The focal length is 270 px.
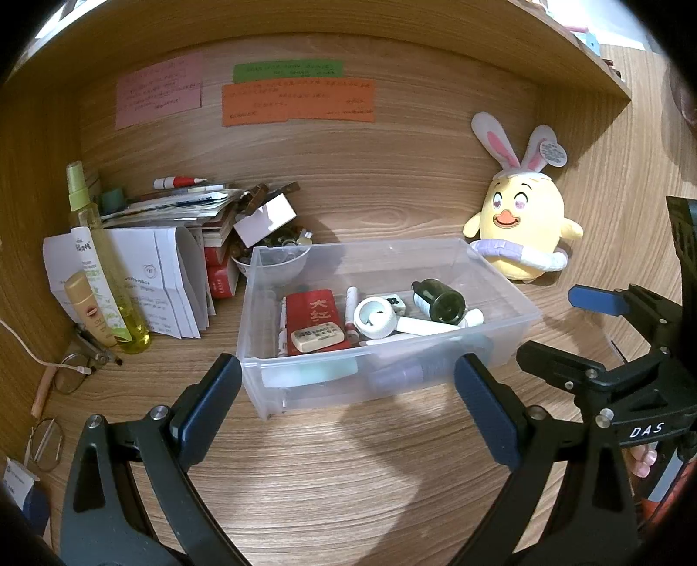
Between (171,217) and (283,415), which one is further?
(171,217)

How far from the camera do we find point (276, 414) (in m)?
0.198

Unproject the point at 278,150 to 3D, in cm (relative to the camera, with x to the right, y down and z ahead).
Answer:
(-9.4, -17.6, 32.4)

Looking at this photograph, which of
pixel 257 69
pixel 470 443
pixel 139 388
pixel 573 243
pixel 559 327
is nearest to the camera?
pixel 470 443

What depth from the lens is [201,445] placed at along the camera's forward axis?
0.216 feet

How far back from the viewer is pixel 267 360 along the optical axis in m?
0.155

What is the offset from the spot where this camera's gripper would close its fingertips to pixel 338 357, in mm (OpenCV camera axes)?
(-5, 13, 32)

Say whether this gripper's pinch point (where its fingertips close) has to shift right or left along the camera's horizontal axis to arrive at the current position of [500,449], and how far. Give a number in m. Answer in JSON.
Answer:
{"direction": "right", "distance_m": 0.048}

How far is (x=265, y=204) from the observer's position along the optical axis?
0.295 metres

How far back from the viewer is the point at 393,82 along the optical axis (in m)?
0.297

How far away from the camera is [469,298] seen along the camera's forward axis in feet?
1.035

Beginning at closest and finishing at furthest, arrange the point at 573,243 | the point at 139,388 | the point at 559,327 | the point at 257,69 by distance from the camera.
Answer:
the point at 139,388 < the point at 257,69 < the point at 559,327 < the point at 573,243

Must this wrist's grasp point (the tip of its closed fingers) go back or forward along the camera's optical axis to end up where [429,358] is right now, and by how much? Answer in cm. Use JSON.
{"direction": "forward", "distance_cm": 5.9}

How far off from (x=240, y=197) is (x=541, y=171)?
1.551 ft

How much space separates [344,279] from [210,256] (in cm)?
16.1

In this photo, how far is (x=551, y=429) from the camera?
5.2cm

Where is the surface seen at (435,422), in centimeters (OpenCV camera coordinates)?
(7.4, 11.9, 19.3)

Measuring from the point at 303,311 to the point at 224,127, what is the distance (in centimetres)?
26.6

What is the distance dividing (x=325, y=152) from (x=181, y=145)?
0.207m

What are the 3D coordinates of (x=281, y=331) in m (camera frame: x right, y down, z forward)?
(-0.067, 0.051, 0.262)

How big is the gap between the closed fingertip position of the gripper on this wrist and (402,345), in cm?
5.5

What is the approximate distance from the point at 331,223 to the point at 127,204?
29.5 cm

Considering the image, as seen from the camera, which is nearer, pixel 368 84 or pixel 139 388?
pixel 139 388

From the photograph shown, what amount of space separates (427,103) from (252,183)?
282 mm

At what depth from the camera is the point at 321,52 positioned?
0.840 feet

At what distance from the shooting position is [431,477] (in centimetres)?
15.1
